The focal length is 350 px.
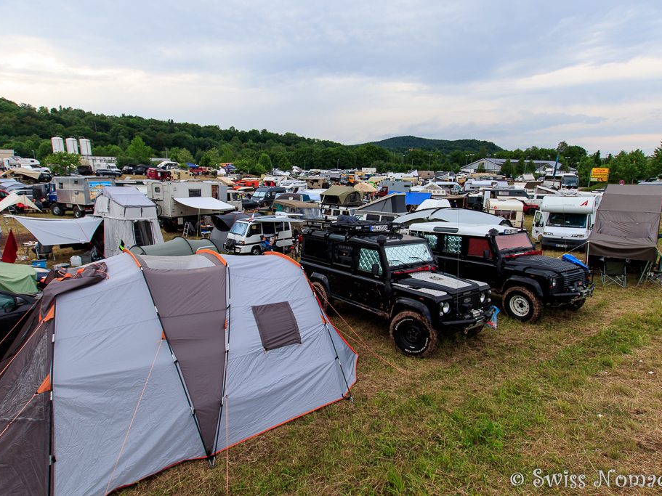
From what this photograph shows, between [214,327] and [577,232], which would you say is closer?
[214,327]

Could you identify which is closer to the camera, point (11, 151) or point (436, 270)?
point (436, 270)

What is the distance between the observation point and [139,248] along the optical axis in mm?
10366

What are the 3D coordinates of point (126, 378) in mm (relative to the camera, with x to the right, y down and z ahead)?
(-2491, 1594, 4156)

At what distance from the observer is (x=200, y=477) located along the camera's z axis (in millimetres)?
3948

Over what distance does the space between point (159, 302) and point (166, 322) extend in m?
0.33

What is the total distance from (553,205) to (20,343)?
60.7ft

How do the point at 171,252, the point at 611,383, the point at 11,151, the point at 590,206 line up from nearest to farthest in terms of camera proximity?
1. the point at 611,383
2. the point at 171,252
3. the point at 590,206
4. the point at 11,151

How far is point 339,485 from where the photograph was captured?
387 cm

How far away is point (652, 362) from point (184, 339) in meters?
8.00

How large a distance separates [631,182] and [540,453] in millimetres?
60456

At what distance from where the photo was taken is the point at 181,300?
16.4ft

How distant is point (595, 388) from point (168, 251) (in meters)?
10.9

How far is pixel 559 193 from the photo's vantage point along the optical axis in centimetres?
2497

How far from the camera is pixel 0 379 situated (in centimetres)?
415

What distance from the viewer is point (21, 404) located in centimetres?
378

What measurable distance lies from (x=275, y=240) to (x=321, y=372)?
35.4 ft

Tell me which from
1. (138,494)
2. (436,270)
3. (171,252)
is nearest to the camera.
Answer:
(138,494)

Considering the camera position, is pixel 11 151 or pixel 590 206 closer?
pixel 590 206

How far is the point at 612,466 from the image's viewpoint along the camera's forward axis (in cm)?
414

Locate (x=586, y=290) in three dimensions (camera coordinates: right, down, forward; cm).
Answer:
(608, 101, 860)

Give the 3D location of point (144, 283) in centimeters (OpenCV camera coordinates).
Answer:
(-268, 51, 490)

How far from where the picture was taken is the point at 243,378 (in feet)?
15.6
